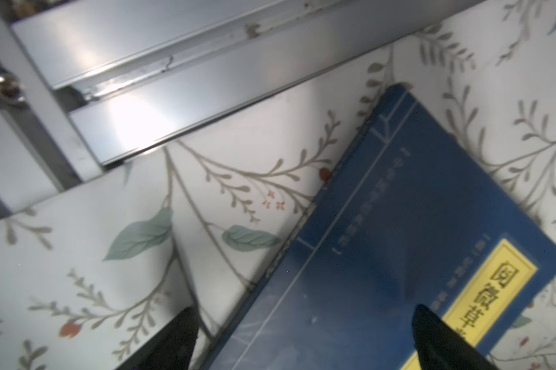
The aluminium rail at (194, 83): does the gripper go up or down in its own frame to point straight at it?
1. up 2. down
1.
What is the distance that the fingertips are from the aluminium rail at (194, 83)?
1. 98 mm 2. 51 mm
1.
